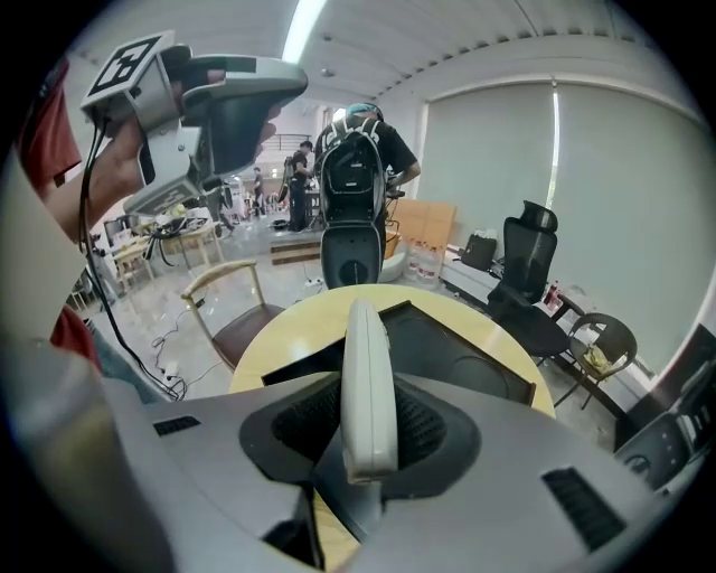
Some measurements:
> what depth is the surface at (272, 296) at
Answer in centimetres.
182.5 centimetres
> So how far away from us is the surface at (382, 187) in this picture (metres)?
0.762 metres
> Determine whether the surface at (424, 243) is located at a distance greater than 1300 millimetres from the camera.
yes
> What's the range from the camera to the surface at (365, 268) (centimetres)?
100.7 centimetres
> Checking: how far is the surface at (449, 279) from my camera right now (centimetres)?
219.6 centimetres
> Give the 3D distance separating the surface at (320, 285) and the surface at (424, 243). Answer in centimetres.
150.0 centimetres
